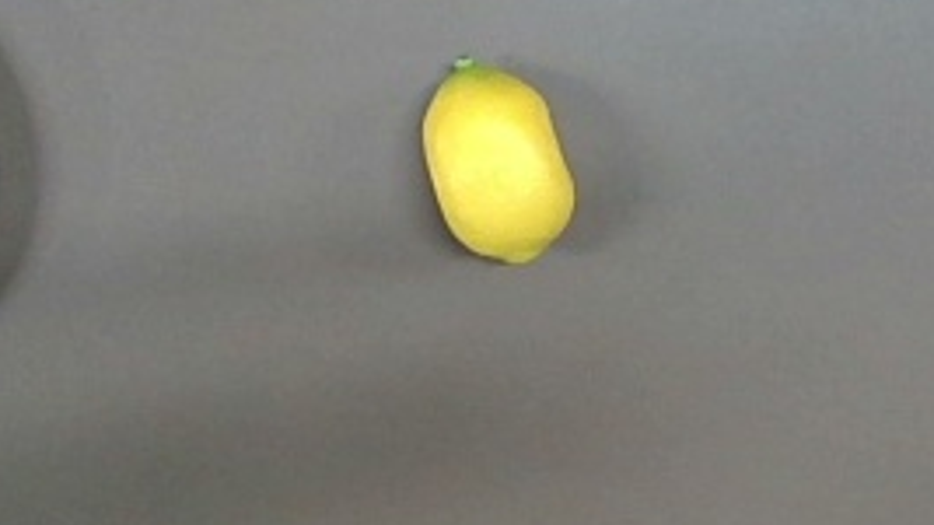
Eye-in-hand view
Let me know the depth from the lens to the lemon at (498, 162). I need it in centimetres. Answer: 56.5 centimetres
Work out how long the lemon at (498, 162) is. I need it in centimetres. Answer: 9.3 centimetres
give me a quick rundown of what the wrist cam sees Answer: A single yellow lemon with a green stem end is lying on a plain grey surface. A dark rounded shape is cut off at the left edge of the frame. The rest of the surface is empty.
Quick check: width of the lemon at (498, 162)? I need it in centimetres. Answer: 5.9 centimetres
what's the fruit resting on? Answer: It's resting directly on a plain grey surface.
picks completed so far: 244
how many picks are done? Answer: 244 picks
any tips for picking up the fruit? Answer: Close the gripper gently across its narrower middle so it doesn't roll or get squashed.
